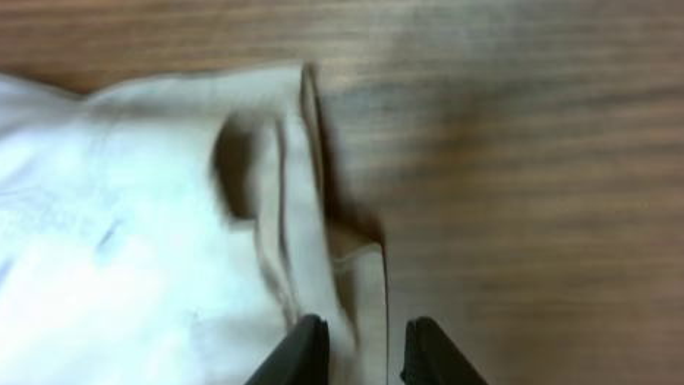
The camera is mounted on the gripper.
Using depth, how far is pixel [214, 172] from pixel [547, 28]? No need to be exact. Straight-line distance, pixel [214, 172] to pixel [547, 28]: 4 inches.
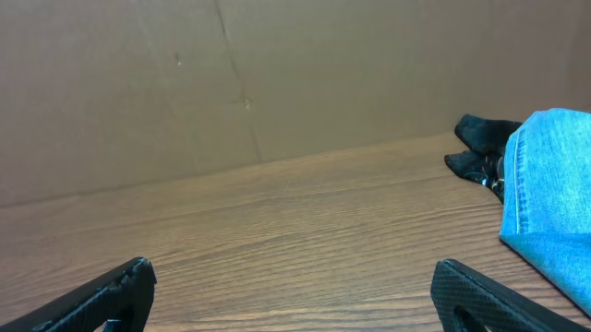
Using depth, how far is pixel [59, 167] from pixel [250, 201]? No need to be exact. Straight-line distance, pixel [59, 167] to pixel [250, 201]: 19 inches.
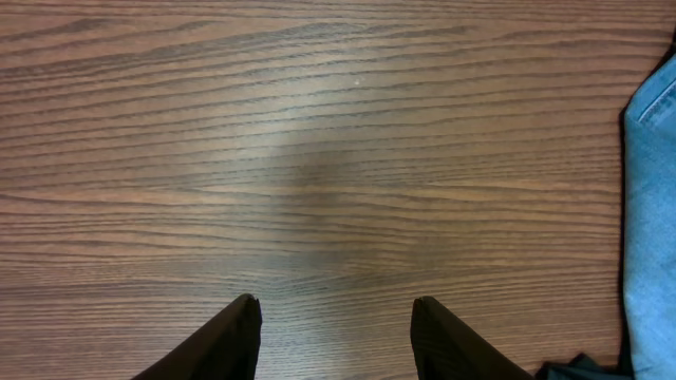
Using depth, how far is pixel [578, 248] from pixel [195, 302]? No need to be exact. Straight-line distance, pixel [578, 248] to pixel [195, 302]: 13 inches.
